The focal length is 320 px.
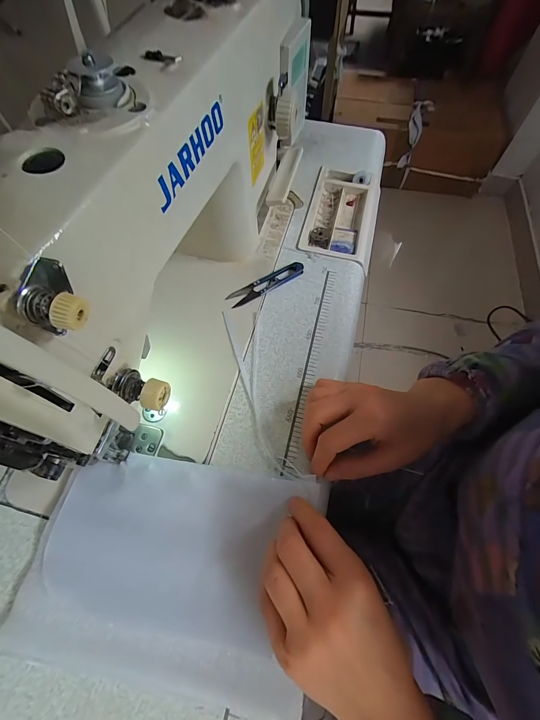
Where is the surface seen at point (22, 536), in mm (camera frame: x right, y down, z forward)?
(-215, 154, 279)

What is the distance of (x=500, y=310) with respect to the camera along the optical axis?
128.7cm

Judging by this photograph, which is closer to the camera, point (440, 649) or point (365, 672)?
point (365, 672)

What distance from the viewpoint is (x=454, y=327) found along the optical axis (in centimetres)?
128.3

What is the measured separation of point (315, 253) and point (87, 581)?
1.378 ft

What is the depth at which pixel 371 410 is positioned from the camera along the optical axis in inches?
10.74

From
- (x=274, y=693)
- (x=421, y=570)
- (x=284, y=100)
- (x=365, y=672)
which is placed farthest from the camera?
(x=421, y=570)

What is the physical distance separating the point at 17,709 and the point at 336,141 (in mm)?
790

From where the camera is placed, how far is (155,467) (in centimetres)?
30.0

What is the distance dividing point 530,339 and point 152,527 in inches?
17.05

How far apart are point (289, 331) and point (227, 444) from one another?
5.76 inches

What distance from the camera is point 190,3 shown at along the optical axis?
10.03 inches

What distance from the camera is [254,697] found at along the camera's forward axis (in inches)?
8.85

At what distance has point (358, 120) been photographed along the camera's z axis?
1709 mm

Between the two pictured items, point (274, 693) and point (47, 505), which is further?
point (47, 505)

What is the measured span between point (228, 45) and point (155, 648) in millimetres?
479

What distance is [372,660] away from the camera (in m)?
0.20

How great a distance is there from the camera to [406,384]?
1.24 meters

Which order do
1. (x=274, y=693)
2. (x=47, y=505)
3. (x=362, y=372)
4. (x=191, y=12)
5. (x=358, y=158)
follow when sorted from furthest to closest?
(x=362, y=372), (x=358, y=158), (x=47, y=505), (x=191, y=12), (x=274, y=693)

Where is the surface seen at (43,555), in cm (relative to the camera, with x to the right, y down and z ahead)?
(-18.9, 16.3, 26.7)

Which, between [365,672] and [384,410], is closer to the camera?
[365,672]

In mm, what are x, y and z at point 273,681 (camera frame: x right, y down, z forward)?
(2, 227, 227)

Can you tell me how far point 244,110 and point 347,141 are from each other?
373 millimetres
